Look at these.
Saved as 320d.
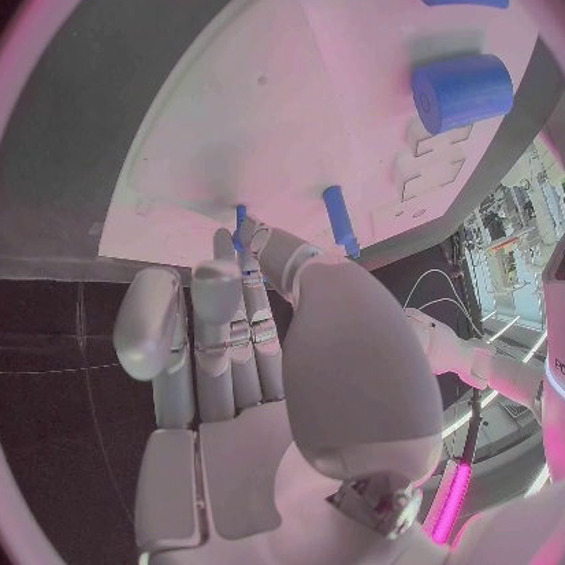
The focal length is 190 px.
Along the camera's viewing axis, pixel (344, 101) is 84 mm out.
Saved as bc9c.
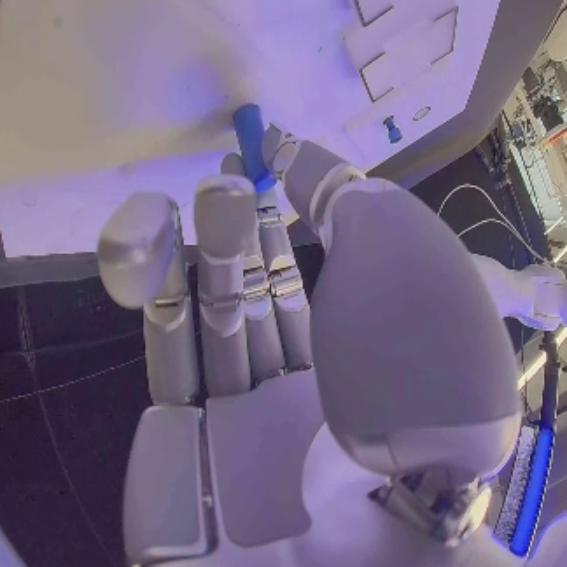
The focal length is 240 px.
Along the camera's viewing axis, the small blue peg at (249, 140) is 115 mm out.
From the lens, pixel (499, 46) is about 117 mm away.
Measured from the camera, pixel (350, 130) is 192 mm away.
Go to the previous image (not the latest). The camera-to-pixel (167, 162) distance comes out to 89 mm.
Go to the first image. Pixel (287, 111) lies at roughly 86 mm from the camera.
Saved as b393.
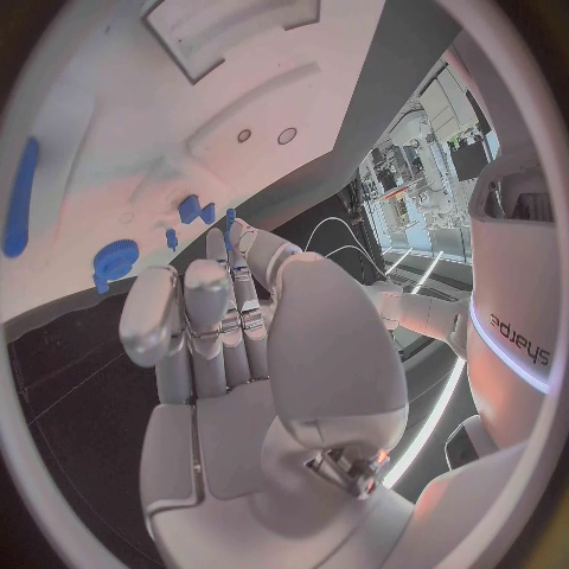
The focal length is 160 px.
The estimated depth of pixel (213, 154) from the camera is 117 mm.
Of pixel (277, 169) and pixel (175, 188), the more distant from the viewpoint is pixel (277, 169).
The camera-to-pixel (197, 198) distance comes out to 151 mm.
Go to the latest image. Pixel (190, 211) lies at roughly 143 mm from the camera.
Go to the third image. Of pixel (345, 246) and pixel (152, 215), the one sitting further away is pixel (345, 246).
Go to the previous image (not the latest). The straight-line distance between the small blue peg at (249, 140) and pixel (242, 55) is 36 mm.
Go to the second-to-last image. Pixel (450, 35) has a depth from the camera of 83 mm.
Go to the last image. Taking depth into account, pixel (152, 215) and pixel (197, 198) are 52 mm apart.
